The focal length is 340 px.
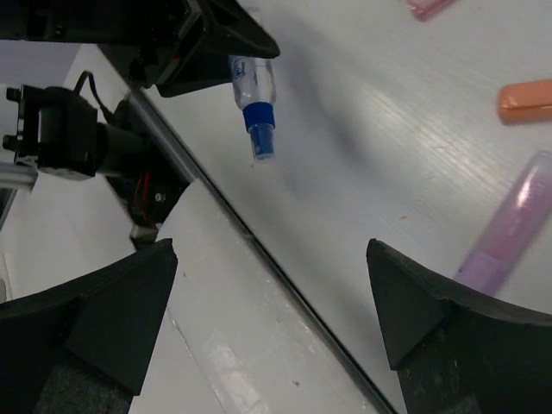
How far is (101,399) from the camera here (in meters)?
0.090

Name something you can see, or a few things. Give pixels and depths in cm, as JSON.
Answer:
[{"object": "purple highlighter", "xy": [511, 231], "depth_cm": 21.0}, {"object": "tube", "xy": [249, 91], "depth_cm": 24.4}]

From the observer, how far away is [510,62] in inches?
8.99

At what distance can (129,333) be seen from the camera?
105mm

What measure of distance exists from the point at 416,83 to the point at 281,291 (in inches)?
8.26

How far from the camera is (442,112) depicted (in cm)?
25.0

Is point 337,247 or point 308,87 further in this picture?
point 308,87

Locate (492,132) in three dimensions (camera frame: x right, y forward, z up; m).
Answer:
(0.143, 0.231, 0.050)

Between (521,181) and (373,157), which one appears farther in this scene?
(373,157)

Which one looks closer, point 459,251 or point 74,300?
point 74,300

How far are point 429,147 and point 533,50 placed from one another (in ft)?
0.286

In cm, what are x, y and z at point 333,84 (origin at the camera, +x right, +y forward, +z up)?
(4.5, 30.5, 10.8)

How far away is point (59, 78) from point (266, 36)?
21.01 inches

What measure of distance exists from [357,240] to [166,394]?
30.0 cm

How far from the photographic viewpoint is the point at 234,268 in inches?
13.61

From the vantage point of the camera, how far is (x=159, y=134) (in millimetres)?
434

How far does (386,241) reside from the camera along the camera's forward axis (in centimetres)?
26.5

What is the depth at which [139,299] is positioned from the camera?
4.41 inches
